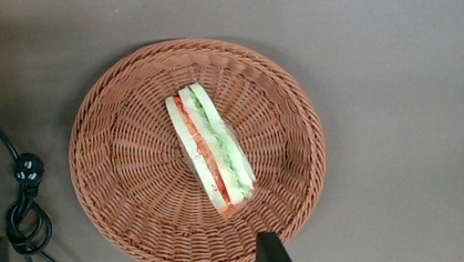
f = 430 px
Query: Sorting detections by x ascending, would the basket at column 117, row 185 come before or after an object sitting exactly at the image centre?
Result: Before
Query: Is the pixel column number of the basket at column 117, row 185 higher than that of the image's centre column?
Result: No
